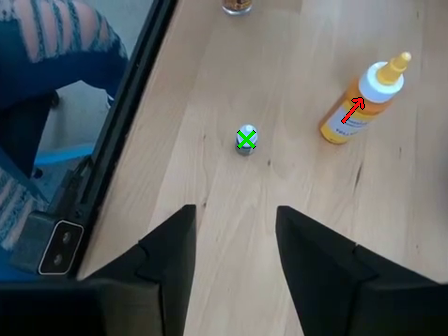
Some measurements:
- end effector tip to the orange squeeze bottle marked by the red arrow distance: 18.0 centimeters
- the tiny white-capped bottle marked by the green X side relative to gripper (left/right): right
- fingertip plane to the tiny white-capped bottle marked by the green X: 16.8 centimeters
